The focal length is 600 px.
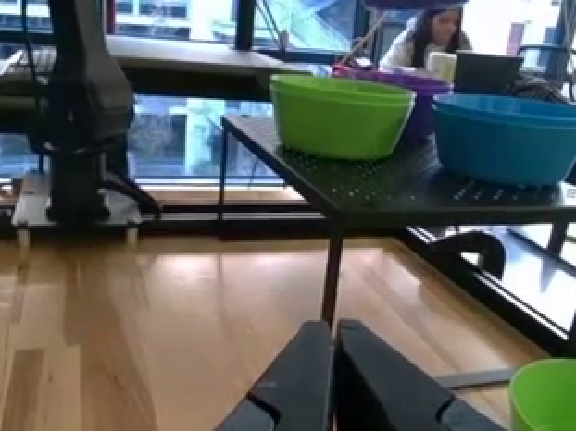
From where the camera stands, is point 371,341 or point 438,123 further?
point 438,123

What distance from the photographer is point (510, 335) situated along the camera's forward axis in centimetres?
51.9

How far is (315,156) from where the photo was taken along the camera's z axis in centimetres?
48.3

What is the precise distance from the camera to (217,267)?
0.598 metres

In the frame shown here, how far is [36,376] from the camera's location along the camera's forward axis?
0.394 m

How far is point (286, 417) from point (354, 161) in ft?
1.382

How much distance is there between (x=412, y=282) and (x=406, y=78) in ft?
0.673

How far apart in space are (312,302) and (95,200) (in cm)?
26.0

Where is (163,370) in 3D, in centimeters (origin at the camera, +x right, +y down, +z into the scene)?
(-8.7, 11.0, 41.6)

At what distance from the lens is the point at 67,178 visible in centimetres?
62.0

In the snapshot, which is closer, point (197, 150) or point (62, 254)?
point (62, 254)

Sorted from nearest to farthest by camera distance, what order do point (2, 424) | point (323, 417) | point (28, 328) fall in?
point (323, 417) < point (2, 424) < point (28, 328)

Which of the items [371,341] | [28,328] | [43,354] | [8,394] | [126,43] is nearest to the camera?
[371,341]

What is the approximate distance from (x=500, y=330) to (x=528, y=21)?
379.2 centimetres

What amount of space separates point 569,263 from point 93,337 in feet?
10.695

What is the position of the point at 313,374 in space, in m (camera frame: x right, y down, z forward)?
(0.003, 0.021, 0.079)

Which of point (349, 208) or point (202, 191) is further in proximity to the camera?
point (202, 191)

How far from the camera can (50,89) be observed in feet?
1.908

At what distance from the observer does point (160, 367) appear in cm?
42.0

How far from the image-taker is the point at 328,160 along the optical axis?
48.0cm

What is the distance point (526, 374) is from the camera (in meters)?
0.373

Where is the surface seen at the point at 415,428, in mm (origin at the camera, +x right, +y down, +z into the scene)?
(14, 23, 65)

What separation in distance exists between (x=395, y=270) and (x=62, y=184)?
0.361 meters
